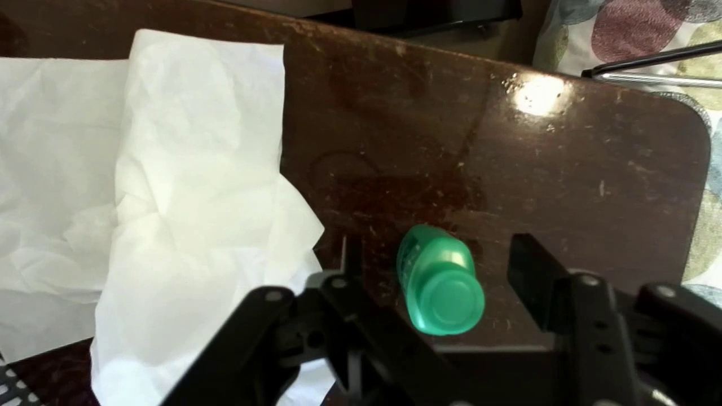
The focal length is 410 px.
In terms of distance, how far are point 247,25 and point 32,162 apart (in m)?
0.143

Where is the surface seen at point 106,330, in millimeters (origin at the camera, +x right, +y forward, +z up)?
(-111, 179, -54)

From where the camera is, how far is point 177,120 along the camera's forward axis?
0.204 meters

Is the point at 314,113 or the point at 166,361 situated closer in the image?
the point at 166,361

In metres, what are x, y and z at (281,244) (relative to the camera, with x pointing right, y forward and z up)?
(-0.040, 0.204, -0.019)

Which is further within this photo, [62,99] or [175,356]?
[62,99]

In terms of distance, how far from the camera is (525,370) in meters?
0.089

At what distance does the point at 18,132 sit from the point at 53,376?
142 mm

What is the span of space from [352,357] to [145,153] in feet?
0.497

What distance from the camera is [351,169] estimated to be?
9.14 inches

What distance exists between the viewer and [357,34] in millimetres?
229

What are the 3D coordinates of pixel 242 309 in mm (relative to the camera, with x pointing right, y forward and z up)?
(-31, 107, -27)

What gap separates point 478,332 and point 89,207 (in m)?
0.225

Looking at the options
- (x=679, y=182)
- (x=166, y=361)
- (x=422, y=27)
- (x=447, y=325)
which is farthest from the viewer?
(x=422, y=27)

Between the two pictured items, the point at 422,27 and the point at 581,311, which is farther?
the point at 422,27

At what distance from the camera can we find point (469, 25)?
88.3 cm

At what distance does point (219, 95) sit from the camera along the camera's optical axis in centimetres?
21.3

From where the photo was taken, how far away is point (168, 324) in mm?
185

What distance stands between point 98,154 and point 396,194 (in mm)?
165

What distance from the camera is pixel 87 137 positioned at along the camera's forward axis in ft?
0.750

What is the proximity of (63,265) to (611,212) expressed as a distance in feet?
0.941

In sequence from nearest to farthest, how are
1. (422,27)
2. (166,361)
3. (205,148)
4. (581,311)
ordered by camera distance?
(581,311), (166,361), (205,148), (422,27)

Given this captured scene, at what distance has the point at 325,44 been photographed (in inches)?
9.03
